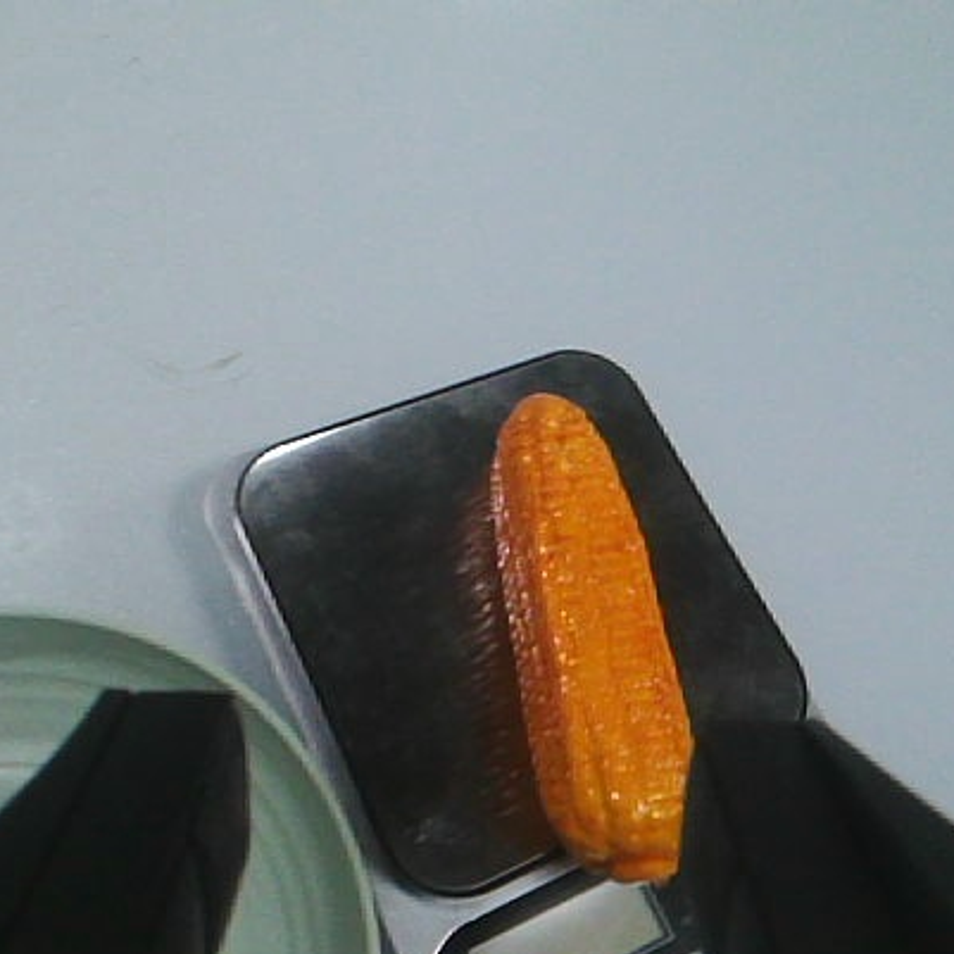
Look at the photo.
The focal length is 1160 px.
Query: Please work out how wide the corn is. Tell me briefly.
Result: Close to 4.0 centimeters.
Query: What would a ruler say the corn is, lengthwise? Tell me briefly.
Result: Estimated 13.4 centimeters.
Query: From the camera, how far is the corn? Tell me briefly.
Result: Estimated at 29.1 centimeters.
